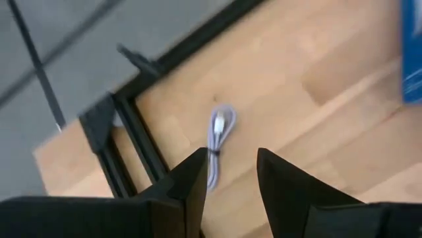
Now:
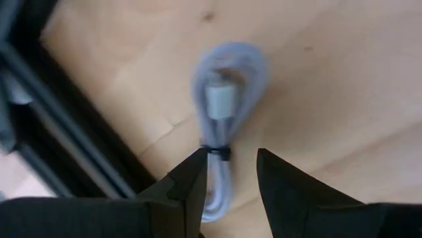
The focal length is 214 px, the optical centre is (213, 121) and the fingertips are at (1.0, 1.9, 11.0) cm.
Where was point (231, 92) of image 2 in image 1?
[223, 121]
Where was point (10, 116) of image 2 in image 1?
[108, 131]
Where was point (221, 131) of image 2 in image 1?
[217, 140]
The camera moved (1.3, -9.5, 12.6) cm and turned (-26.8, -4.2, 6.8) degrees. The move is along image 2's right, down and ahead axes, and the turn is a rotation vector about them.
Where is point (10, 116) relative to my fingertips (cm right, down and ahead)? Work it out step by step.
In image 1: (108, 131)
Lens distortion: small
Corrected for the turn = (108, 131) rotated by (26.8, 4.2, -6.8) degrees = (116, 40)
Disparity in x = 116 - 10 = 106 px
Pixels from centre = 116 - 213 = -97 px
Depth = (focal length * move right - pixels from centre * move ahead) / disparity = (214 * 1.3 - (-97) * 12.6) / 106 = (278.2 - (-1222.2)) / 106 = 1500.4 / 106 = 14.2 cm
Right of the camera = (x - centre x) * depth / focal length = (10 - 213) * 14.2 / 214 = -13.5 cm
Down from the camera = (y - centre y) * depth / focal length = (116 - 121) * 14.2 / 214 = -0.3 cm
Offset = (right, down, depth) - fingertips = (-13.5, -0.3, 14.2) - (1.0, 1.9, 11.0) = (-14.5, -2.2, 3.2) cm
Between the fingers? no
